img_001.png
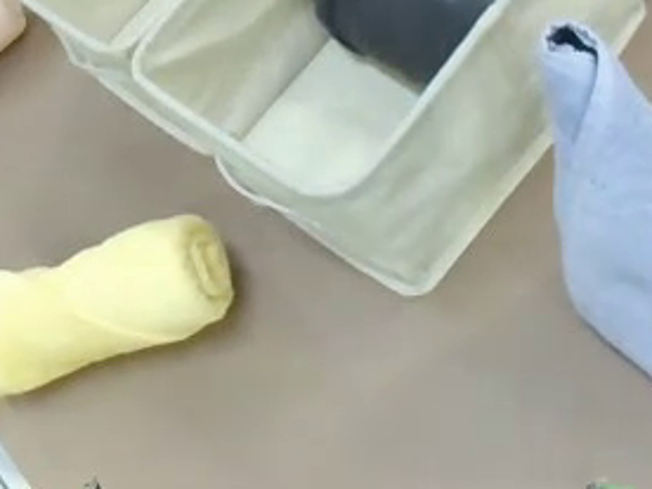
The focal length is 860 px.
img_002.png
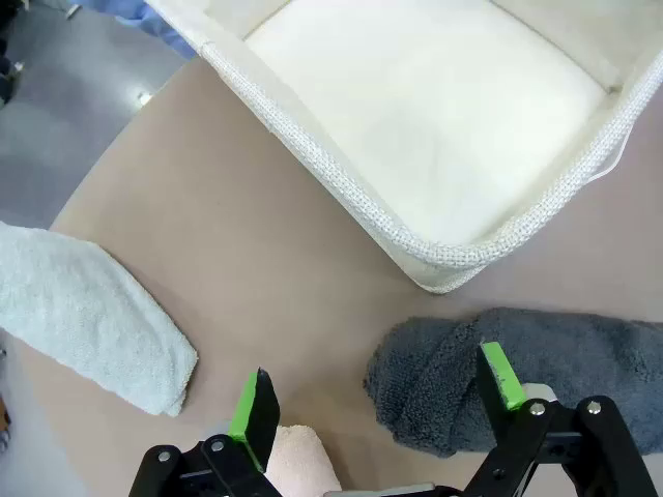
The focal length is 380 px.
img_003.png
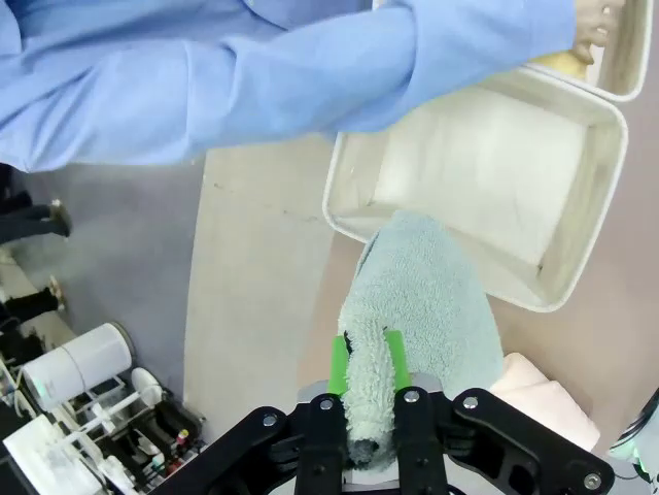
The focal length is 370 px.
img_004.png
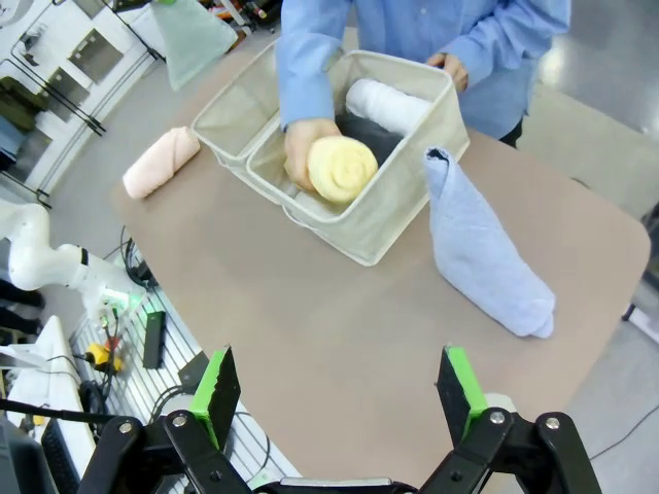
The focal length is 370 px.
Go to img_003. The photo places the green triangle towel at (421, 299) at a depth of 181mm.
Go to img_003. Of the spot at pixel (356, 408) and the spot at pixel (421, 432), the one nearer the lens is the spot at pixel (421, 432).
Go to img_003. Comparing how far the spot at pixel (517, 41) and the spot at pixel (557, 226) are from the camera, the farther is the spot at pixel (557, 226).
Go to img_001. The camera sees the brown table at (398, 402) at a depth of 537mm.
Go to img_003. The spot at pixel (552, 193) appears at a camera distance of 416mm.
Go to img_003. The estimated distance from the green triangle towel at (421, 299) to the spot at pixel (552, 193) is 351mm.
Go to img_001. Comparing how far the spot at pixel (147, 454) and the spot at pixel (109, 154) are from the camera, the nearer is the spot at pixel (147, 454).
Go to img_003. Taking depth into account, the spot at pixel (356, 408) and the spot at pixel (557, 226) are 434mm apart.
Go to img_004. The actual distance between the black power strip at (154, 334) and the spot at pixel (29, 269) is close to 370mm.
